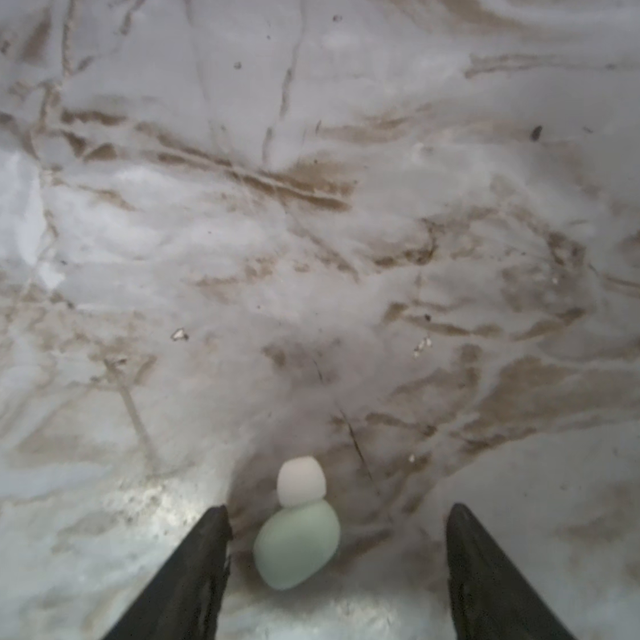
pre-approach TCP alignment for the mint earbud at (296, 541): Left by 9 millimeters, down by 3 millimeters
